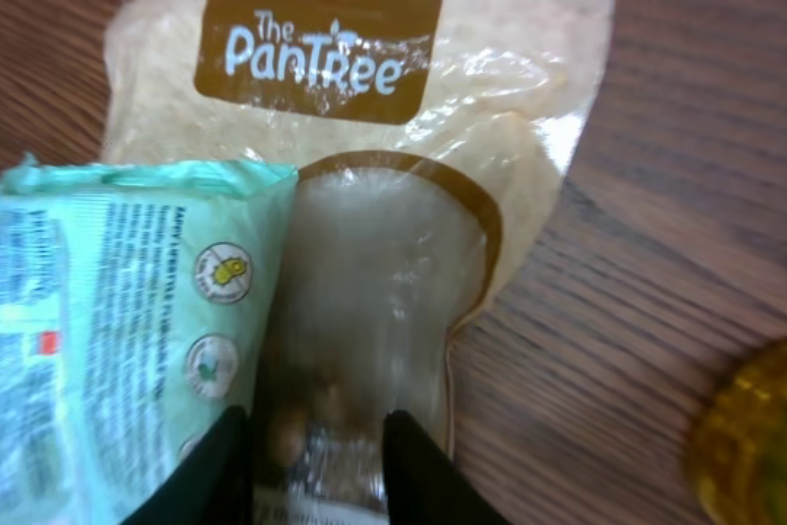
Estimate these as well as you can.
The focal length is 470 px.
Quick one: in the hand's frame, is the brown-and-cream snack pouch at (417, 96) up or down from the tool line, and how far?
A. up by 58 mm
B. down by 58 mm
A. up by 58 mm
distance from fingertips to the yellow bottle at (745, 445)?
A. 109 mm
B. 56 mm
A. 109 mm
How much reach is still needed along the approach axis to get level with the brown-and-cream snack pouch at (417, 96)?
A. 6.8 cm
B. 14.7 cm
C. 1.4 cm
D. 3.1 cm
A. 6.8 cm
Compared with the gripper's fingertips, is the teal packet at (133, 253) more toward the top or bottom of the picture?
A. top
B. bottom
A. top
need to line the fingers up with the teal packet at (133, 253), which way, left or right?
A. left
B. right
A. left
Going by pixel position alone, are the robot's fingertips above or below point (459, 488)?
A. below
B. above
B. above
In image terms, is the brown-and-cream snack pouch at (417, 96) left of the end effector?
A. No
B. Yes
A. No
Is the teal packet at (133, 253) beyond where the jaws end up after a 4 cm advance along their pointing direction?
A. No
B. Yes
A. No
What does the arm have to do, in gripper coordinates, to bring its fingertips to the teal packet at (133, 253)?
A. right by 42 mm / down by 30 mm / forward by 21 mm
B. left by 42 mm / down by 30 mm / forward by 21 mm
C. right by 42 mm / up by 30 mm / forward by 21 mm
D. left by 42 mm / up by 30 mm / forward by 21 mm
D. left by 42 mm / up by 30 mm / forward by 21 mm
